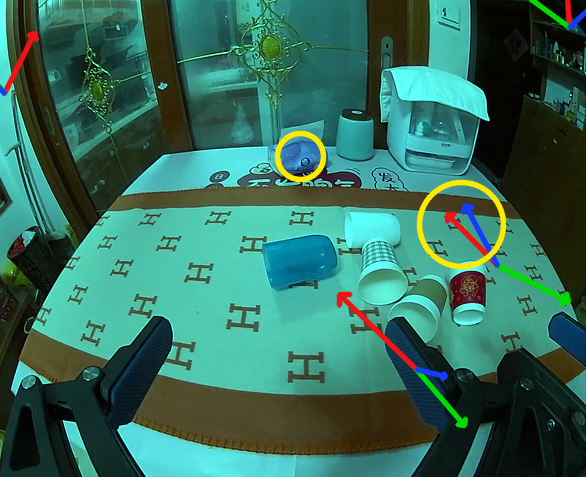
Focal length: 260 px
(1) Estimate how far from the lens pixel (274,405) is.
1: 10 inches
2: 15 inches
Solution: 1: 10 inches
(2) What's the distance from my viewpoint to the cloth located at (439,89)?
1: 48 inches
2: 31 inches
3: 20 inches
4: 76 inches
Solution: 3: 20 inches
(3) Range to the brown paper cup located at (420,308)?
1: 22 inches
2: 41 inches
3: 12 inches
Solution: 3: 12 inches
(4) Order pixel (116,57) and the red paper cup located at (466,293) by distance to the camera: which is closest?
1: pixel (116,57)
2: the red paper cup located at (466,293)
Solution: 2: the red paper cup located at (466,293)
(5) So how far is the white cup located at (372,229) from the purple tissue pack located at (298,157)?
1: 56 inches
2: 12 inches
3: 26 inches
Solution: 2: 12 inches
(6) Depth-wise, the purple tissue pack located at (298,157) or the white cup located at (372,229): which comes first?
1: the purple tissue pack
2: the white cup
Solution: 2: the white cup
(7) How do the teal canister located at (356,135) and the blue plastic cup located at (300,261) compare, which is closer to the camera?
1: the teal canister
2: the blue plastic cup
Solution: 2: the blue plastic cup
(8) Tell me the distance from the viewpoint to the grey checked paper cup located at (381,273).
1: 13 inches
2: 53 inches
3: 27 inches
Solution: 1: 13 inches
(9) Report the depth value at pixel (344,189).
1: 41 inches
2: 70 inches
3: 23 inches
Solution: 3: 23 inches
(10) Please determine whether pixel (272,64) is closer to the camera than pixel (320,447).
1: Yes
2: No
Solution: 2: No
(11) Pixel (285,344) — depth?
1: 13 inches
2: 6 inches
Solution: 1: 13 inches
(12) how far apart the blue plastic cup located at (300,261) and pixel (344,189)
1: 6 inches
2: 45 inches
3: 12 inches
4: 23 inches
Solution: 3: 12 inches
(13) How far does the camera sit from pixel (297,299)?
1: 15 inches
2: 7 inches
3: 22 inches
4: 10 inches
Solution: 1: 15 inches
